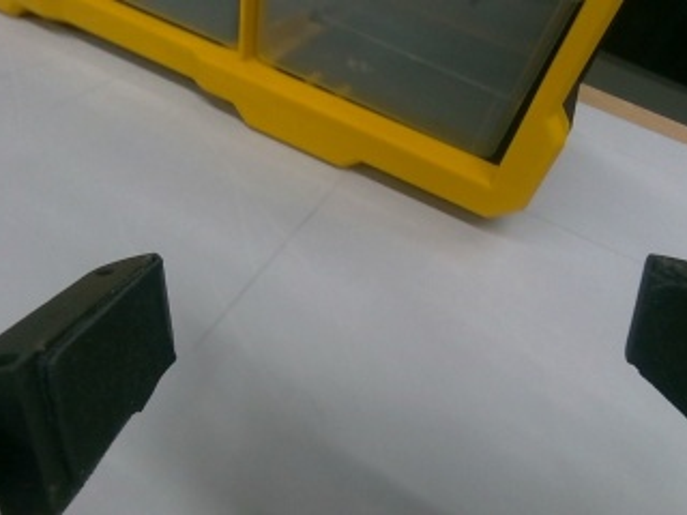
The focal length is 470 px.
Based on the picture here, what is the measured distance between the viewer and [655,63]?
115.0cm

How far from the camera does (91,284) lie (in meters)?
0.076

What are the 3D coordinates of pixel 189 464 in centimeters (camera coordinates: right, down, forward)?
(-3.8, 5.2, 11.8)

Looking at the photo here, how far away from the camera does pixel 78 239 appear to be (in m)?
0.157

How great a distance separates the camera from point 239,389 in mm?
133

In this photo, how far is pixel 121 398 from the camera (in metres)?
0.074

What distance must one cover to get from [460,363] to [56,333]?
120mm

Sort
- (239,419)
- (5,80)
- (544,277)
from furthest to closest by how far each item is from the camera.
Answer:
1. (5,80)
2. (544,277)
3. (239,419)

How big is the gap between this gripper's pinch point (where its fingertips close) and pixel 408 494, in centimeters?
5.7

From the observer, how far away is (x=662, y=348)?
0.265ft

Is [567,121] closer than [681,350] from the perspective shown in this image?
No

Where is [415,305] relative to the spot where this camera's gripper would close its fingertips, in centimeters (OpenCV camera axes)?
(1.3, 1.1, 5.2)

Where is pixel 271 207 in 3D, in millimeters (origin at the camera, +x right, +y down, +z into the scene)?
(-28, -20, 184)

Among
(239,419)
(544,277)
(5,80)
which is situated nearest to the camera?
(239,419)

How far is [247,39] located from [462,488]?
0.187m

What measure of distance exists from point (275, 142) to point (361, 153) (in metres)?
0.043

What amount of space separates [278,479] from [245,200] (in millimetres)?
105

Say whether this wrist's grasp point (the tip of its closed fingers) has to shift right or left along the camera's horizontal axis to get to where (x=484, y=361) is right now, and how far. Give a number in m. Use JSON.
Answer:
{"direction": "right", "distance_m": 0.034}

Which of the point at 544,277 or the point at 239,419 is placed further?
the point at 544,277

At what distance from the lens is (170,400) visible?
0.418ft

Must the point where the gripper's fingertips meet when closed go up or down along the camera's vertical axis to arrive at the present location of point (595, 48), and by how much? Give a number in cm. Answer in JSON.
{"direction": "up", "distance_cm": 7.1}

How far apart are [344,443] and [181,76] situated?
19.5cm

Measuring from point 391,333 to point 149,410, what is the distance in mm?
75

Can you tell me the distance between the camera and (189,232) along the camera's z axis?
0.168m

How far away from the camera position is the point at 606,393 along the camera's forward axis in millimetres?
153

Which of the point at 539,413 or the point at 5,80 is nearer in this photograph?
the point at 539,413

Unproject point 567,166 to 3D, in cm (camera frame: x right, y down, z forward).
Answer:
(12.1, -4.9, 24.5)
